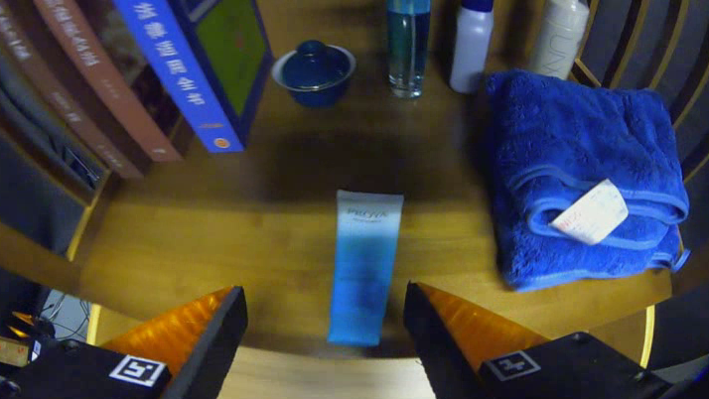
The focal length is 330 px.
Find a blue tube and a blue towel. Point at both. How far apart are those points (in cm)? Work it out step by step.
Blue tube: at (369, 211), depth ~ 23.4 cm
Blue towel: at (577, 134), depth ~ 17.5 cm
Gap across the image ~ 15.5 cm
Depth gap = 23.4 - 17.5 = 5.9 cm
Distance = sqrt(gap across the image**2 + depth gap**2) = sqrt(15.5**2 + 5.9**2) = 16.6 cm
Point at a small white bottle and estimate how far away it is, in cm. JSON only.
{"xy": [475, 18], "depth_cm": 23.5}
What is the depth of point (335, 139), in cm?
29.0
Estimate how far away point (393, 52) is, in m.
0.275
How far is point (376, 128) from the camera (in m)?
0.291
